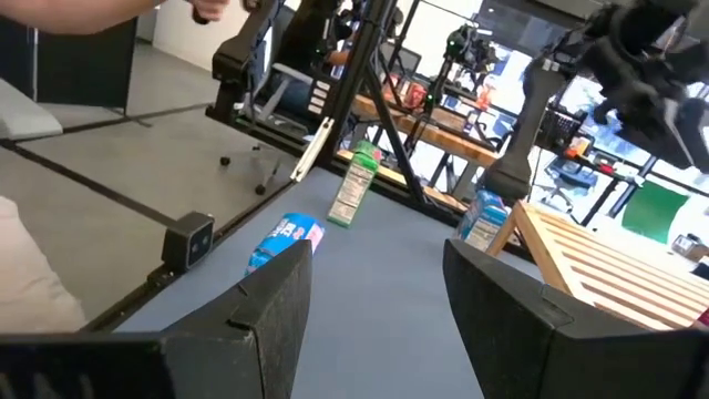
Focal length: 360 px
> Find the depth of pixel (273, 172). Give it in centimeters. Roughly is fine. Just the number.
260
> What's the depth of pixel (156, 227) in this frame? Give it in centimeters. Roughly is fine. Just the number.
165
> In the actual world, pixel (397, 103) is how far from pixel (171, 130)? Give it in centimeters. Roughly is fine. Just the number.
175
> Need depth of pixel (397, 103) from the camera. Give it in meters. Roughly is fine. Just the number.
1.82
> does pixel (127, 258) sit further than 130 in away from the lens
no
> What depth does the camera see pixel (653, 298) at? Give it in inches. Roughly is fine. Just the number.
12
